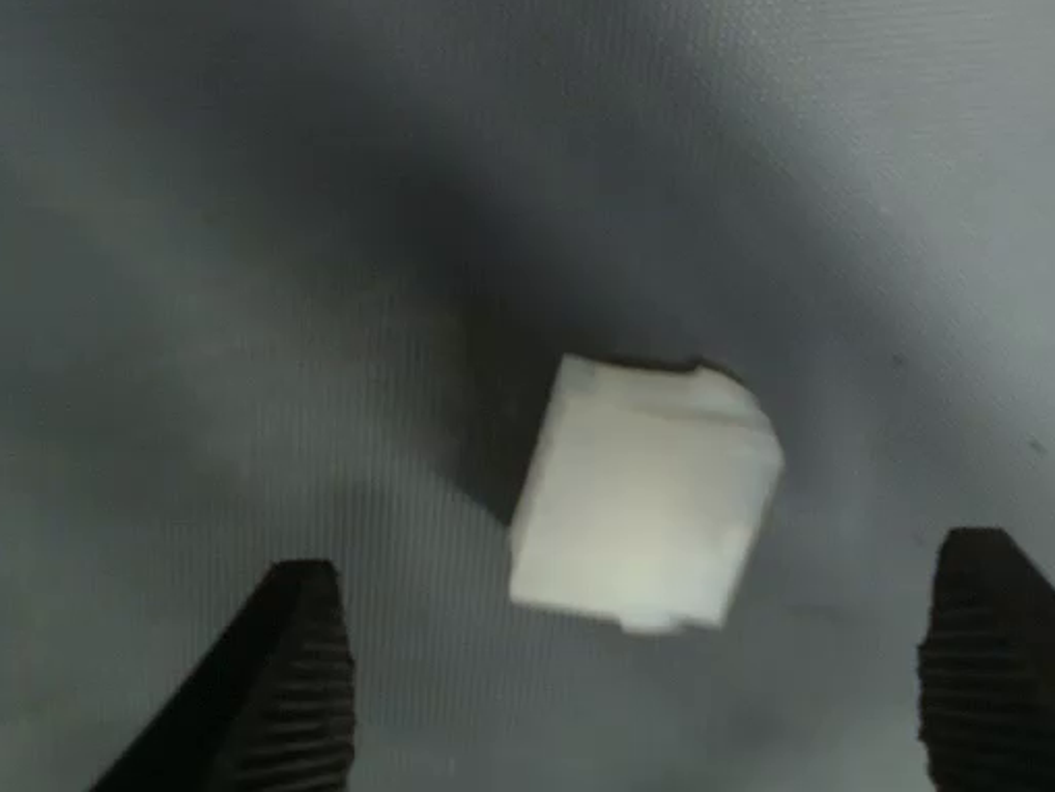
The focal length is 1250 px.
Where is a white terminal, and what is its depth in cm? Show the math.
Pixel: (645, 494)
Endpoints: (608, 620), (685, 369)
Apparent size = √((685 - 608)² + (620 - 369)²) = 263 px
True size ≈ 2.7 cm
Distance from the camera = focal length · true size / apparent size = 1250 · 2.7 / 263 = 12.8 cm
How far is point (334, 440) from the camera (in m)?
0.135
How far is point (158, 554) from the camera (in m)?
0.140
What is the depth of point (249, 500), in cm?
13.8
